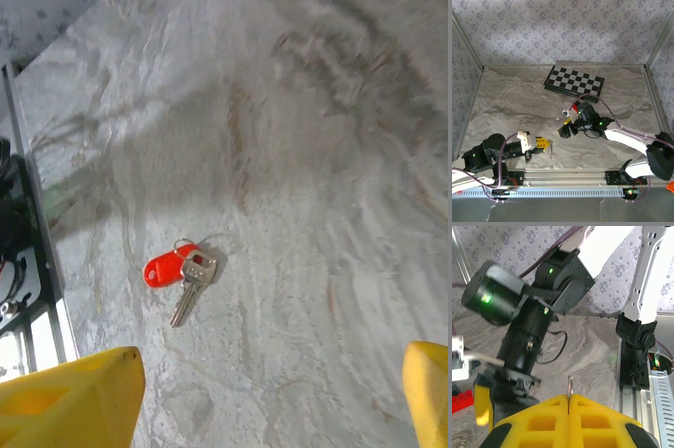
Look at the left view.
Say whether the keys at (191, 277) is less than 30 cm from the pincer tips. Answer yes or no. Yes.
